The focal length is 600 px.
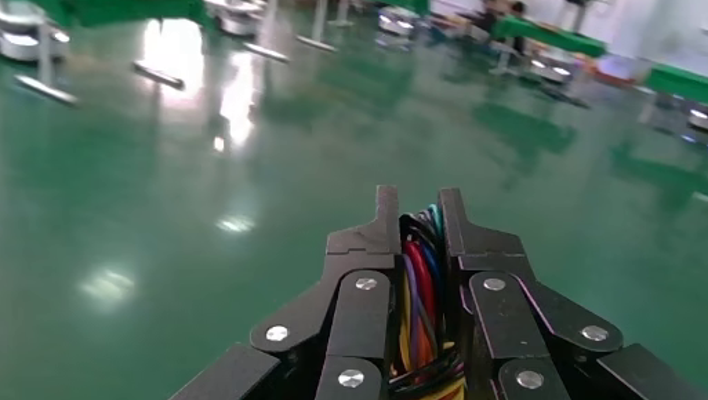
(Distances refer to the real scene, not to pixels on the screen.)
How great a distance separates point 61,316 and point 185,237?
2.164ft

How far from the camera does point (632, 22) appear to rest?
672.4cm

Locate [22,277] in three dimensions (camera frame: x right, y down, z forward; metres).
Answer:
(-1.207, 0.285, 2.241)

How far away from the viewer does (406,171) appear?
3.701m

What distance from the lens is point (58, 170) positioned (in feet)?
9.814

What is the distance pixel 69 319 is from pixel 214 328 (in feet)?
1.583

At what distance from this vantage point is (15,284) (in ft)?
7.234

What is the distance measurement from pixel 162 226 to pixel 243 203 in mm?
443

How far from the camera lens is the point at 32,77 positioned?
13.607ft

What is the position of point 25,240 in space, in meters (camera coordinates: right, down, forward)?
(-1.307, 0.162, 2.447)

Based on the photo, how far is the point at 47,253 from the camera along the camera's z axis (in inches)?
94.43

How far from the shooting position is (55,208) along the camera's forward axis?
105.83 inches

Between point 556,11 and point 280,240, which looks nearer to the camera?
point 280,240

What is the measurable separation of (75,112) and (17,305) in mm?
1862

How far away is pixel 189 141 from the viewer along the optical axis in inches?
140.43

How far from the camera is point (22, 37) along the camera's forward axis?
4.176 metres

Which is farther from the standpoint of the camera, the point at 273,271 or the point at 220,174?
the point at 220,174

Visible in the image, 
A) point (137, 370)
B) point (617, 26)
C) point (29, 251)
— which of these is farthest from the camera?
point (617, 26)

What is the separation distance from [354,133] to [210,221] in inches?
60.73

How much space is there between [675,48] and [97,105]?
604.0 cm

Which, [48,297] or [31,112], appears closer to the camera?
[48,297]

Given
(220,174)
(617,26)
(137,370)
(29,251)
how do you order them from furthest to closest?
(617,26)
(220,174)
(29,251)
(137,370)

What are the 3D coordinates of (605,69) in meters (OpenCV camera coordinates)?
(2.965, -1.538, 6.952)
